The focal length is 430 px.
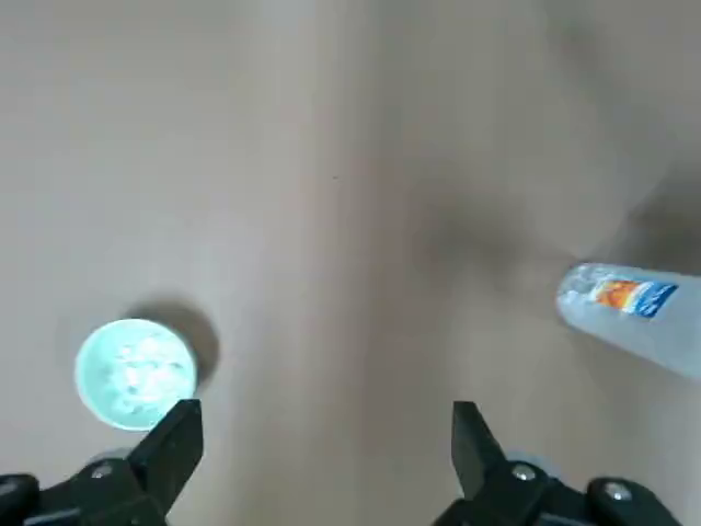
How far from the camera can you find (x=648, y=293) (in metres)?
0.40

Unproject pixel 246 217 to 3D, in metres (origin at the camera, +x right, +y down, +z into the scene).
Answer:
(-0.132, -0.065, 0.532)

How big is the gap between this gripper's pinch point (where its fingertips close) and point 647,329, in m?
0.36

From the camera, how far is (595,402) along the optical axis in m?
0.57

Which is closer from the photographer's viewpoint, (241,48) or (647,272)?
(647,272)

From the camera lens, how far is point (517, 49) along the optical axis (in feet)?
1.72

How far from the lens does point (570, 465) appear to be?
0.57 m

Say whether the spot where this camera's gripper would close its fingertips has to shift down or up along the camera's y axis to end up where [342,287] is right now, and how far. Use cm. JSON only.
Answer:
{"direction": "up", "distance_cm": 2.7}

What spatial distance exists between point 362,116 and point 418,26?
129mm

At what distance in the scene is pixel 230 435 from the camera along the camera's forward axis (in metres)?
0.56

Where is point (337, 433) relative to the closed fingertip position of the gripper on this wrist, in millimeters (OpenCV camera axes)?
(-11, 167, 405)

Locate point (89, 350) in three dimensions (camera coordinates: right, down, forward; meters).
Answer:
(-0.307, 0.095, 0.492)

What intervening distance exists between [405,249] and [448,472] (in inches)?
12.04

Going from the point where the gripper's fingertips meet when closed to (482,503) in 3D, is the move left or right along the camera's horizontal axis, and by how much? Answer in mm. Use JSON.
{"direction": "right", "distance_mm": 34}

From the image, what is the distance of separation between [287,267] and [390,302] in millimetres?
139

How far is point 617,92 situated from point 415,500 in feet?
1.94

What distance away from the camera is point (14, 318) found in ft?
1.76

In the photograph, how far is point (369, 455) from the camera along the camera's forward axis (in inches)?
22.21

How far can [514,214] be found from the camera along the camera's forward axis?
1.781ft

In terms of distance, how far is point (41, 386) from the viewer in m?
0.54

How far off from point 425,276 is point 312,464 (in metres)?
0.29

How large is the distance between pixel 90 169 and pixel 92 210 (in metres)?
0.05

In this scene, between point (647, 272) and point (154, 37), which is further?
point (154, 37)

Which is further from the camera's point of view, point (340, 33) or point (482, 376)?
point (482, 376)

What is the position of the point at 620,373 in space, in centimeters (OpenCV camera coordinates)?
(36.1, 14.0, 56.7)
